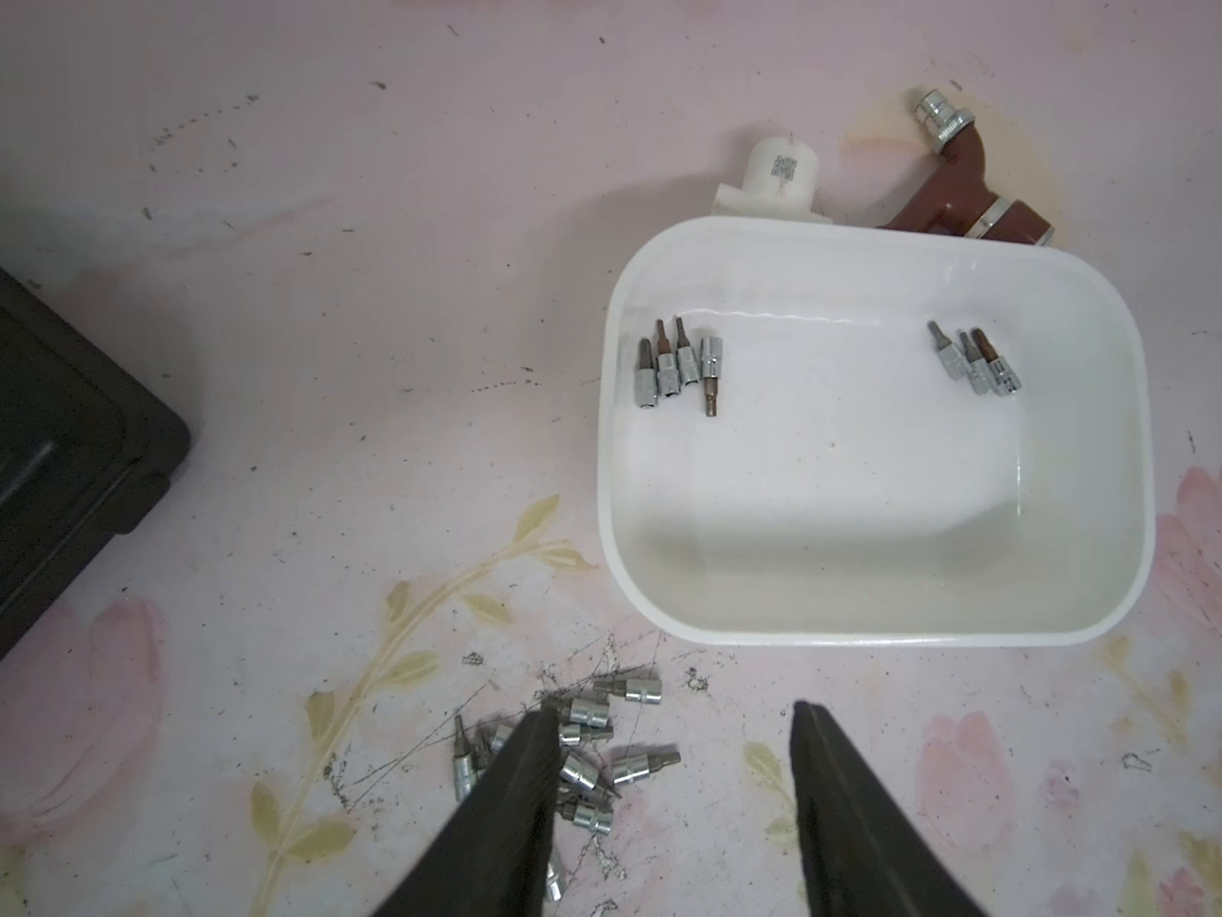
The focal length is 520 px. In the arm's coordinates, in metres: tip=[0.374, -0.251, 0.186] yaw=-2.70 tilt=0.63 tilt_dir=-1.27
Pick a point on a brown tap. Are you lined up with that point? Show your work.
Brown tap: at (952, 205)
Where the gripper would land, going straight down: (640, 607)
Offset right in the picture ≈ 0.166 m
Offset up in the picture ≈ 0.198 m
Picture right, in the arm's axes = (cos(yaw), sin(yaw)) = (cos(-2.70), sin(-2.70)) = (-0.904, -0.427)
Picture up, in the arm's axes = (-sin(yaw), cos(yaw)) = (0.427, -0.904)
Move = offset right × picture right + offset up × picture up = 0.166 × (-0.904, -0.427) + 0.198 × (0.427, -0.904) = (-0.066, -0.250) m
Goal = tip + move = (0.374, -0.251) + (-0.066, -0.250) = (0.308, -0.501) m
Distance to move = √((-0.066)² + (-0.250)²) = 0.259 m
Lined up (within 0.02 m)? 0.259 ≥ 0.02, so no
